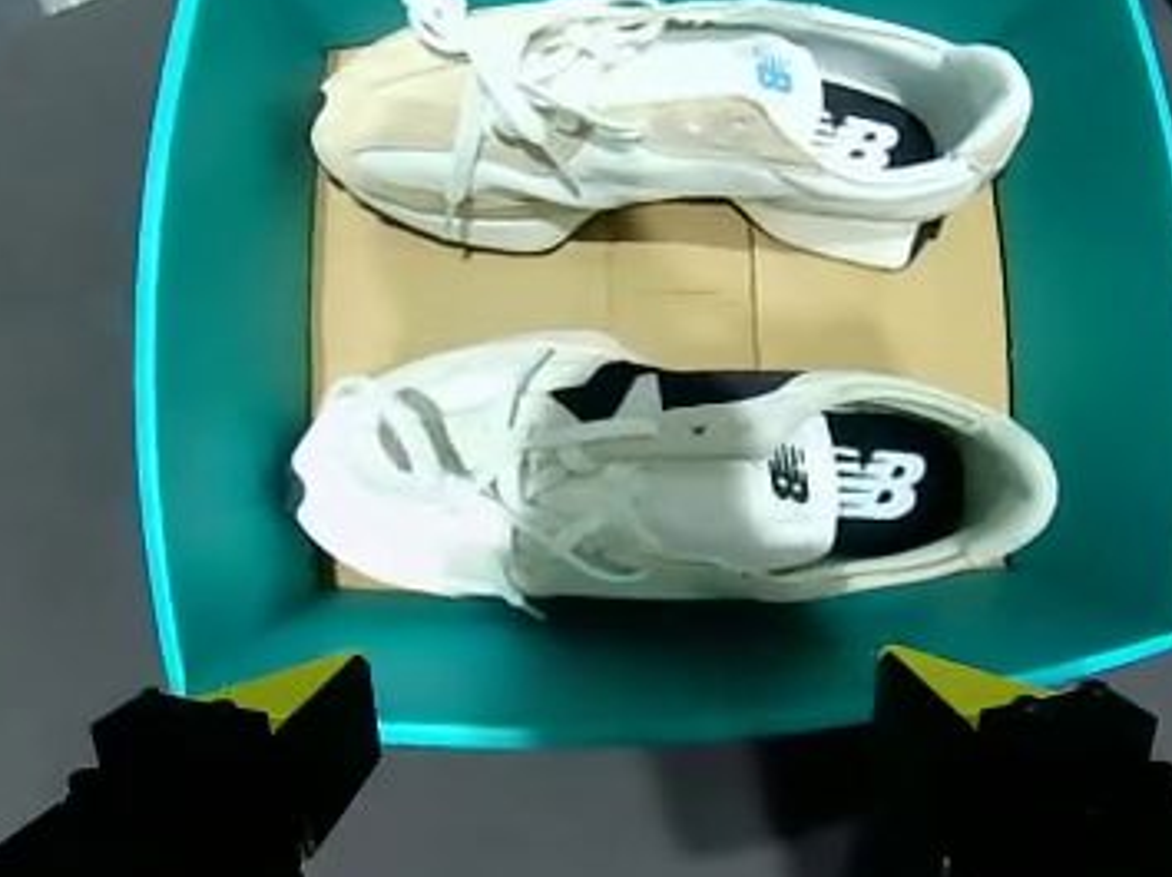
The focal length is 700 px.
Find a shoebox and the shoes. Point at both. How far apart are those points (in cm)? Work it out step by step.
Shoebox: pixel (230, 312), depth ≈ 22.6 cm
Shoes: pixel (677, 481), depth ≈ 22.8 cm
Difference in the image plane ≈ 17.1 cm
Depth difference = 22.8 − 22.6 = 0.2 cm
Distance = √(difference in the image plane² + depth difference²) = √(17.1² + 0.2²) = 17.1 cm
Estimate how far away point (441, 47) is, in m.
0.233
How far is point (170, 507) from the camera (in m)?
0.180
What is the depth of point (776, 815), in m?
0.333
